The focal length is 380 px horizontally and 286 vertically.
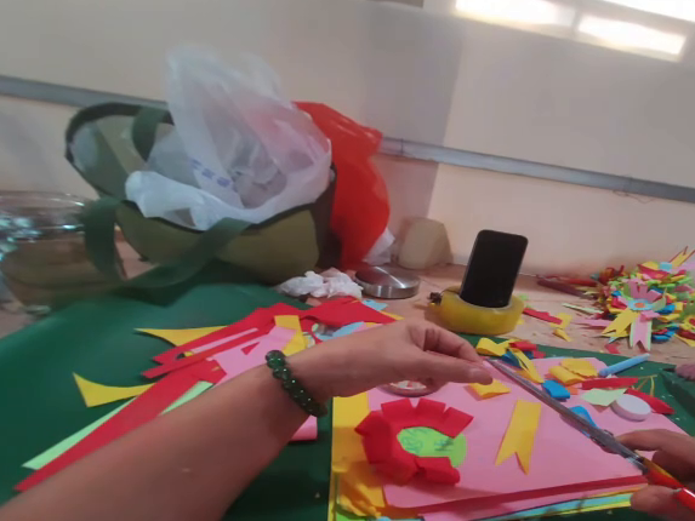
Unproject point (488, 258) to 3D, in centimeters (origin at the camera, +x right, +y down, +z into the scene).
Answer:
(19.7, -0.8, 52.0)

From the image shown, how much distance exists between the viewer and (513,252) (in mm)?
517

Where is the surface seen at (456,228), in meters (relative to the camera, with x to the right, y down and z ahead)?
(0.215, -0.086, 0.756)

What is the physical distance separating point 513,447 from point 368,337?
0.186m

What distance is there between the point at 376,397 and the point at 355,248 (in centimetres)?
40.6

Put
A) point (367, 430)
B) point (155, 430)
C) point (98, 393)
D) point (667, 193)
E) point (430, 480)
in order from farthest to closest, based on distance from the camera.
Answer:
point (667, 193) > point (98, 393) > point (367, 430) > point (430, 480) > point (155, 430)

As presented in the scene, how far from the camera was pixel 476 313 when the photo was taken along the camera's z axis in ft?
1.622

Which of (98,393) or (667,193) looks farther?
(667,193)

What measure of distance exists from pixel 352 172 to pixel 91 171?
0.334 metres

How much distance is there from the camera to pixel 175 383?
0.356 metres

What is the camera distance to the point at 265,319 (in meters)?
0.481

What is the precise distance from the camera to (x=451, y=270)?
745 mm

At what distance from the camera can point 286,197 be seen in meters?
0.488

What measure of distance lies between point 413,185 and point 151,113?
375mm

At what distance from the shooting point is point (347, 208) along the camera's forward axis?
62.9 cm

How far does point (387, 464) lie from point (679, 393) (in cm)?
37.8

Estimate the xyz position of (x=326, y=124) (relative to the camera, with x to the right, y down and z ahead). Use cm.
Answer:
(-1.5, -18.6, 47.3)

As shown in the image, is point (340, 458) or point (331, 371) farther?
point (340, 458)

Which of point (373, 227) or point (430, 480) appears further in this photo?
point (373, 227)

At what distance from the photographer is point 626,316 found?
52.7 cm

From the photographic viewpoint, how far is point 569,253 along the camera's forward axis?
2.329ft

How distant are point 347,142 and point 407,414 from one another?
0.396 meters

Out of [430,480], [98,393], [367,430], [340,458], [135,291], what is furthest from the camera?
[135,291]
